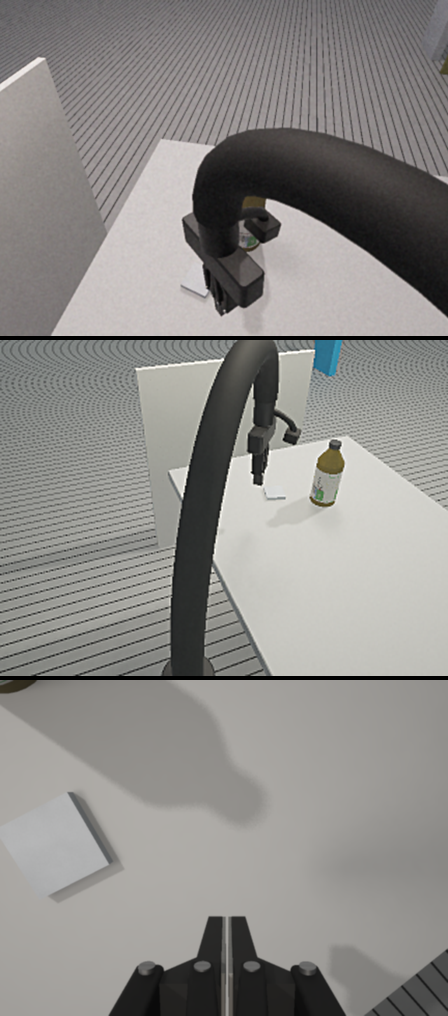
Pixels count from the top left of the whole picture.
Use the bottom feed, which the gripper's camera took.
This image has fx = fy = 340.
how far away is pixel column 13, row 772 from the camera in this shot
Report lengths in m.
Around 0.216 m.
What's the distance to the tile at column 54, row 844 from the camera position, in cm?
21.6 cm from the camera.
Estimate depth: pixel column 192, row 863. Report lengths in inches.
9.1 in from the camera.
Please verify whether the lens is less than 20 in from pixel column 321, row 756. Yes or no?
Yes
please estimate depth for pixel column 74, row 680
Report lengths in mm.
Looks like 208 mm.
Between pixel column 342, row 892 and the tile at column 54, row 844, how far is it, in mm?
Around 196 mm, point to point.
